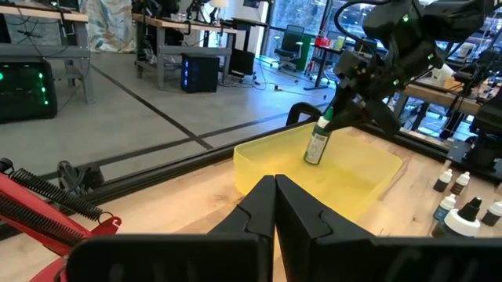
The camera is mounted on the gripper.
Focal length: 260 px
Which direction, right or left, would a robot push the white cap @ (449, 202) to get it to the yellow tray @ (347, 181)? left
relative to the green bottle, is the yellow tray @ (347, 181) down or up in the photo down
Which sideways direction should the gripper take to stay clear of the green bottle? left
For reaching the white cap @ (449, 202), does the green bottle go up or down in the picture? down
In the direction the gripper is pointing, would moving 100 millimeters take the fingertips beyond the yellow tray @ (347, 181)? nope
